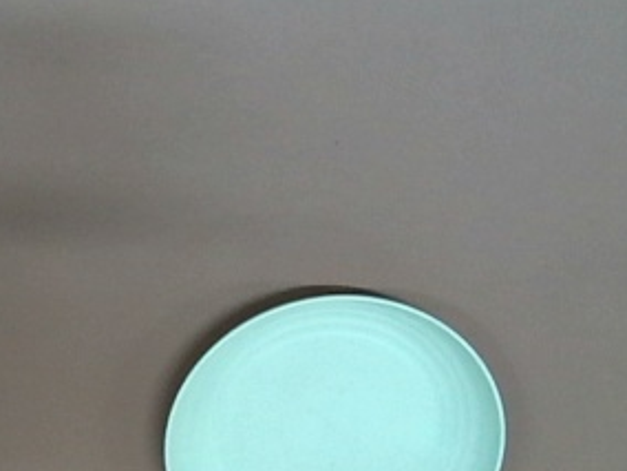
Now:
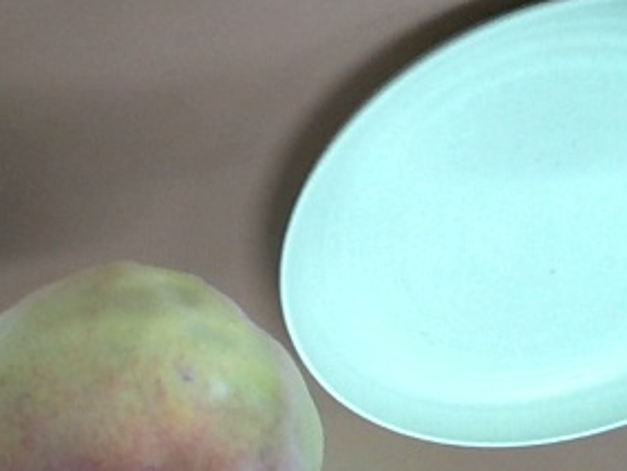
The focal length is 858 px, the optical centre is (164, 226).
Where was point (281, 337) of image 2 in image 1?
out of view
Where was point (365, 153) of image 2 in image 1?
[234, 358]
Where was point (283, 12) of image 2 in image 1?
[207, 265]
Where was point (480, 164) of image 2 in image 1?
[298, 383]
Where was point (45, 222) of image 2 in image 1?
[32, 352]
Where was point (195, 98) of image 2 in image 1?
[145, 300]
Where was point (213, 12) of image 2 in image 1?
[168, 255]
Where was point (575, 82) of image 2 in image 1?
[357, 347]
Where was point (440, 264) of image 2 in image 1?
[265, 443]
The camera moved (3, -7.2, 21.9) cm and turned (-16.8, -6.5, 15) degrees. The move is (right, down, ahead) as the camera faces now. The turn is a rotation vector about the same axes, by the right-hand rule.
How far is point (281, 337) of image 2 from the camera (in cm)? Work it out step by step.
Match in image 1: out of view, so can't triangulate
Depth by eye ≈ 40.2 cm
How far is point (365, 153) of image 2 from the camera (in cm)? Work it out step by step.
Match in image 1: (234, 358)
Lens distortion: small
Without the rotation = (234, 358) rotated by (16.8, 6.5, -15) degrees = (332, 71)
Shift in y = 71 - 153 = -82 px
Pixels from centre = 71 - 226 = -155 px
Depth = (focal length · move down - pixels from centre · move ahead) / shift = (858 · (-7.2) - (-155) · 21.9) / (-82) = (-6177.6 - (-3394.5)) / (-82) = -2783.1 / (-82) = 33.9 cm
